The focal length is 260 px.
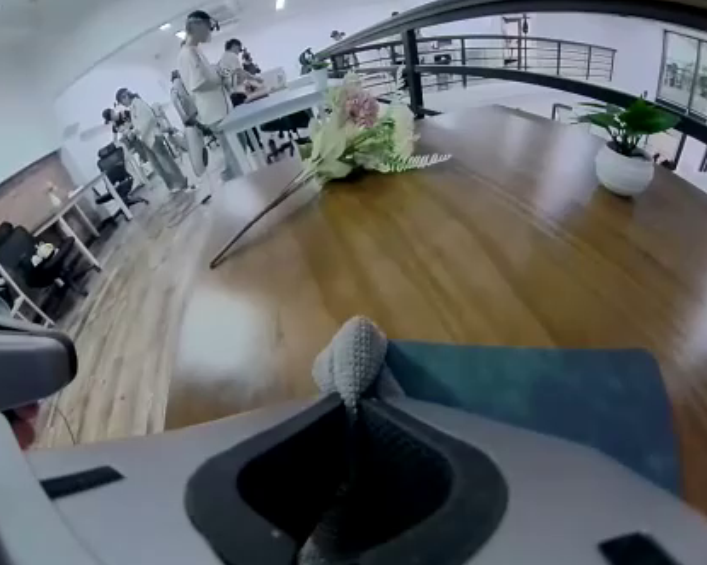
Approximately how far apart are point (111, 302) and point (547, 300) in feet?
8.104

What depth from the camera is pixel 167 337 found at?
4.005 ft

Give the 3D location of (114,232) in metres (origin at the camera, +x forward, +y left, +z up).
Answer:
(2.676, 3.187, 0.635)

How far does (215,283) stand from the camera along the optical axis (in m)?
0.219

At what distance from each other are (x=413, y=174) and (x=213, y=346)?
264 mm

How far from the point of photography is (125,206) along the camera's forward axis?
2.774 meters

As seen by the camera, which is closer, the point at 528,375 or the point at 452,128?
the point at 528,375

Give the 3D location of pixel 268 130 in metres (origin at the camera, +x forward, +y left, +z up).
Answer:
(2.369, 0.891, 1.588)

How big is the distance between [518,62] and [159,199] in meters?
6.303

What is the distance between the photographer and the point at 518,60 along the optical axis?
10.423ft

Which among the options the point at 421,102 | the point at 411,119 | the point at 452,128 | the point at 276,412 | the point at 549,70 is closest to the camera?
the point at 276,412

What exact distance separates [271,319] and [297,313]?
1.9 cm

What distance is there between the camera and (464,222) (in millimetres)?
204

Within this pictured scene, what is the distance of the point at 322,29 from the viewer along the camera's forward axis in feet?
9.098

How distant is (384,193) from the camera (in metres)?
0.262

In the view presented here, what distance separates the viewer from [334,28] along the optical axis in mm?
2799

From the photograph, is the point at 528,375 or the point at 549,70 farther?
the point at 549,70

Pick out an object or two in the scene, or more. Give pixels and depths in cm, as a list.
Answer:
- grey cloth (551,405): 8.8 cm
